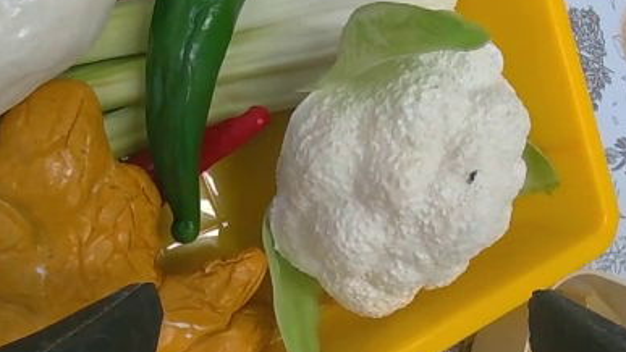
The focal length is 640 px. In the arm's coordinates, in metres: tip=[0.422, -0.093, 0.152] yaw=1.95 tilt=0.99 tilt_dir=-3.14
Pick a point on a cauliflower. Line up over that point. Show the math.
Cauliflower: at (401, 168)
Where the gripper would land: (224, 279)
Error right in the picture ~ 0.044 m
Error up in the picture ~ 0.037 m
Picture right, in the arm's axes = (cos(yaw), sin(yaw)) = (cos(1.95), sin(1.95)) = (-0.370, 0.929)
Picture up, in the arm's axes = (-sin(yaw), cos(yaw)) = (-0.929, -0.370)
Move = error right * picture right + error up * picture up = 0.044 * (-0.370, 0.929) + 0.037 * (-0.929, -0.370) = (-0.051, 0.027) m
Target = tip + move = (0.422, -0.093) + (-0.051, 0.027) = (0.371, -0.066) m
Length of the move = sqrt((-0.051)**2 + 0.027**2) = 0.058 m
Lined up already (within 0.02 m)? 0.058 >= 0.02, so no
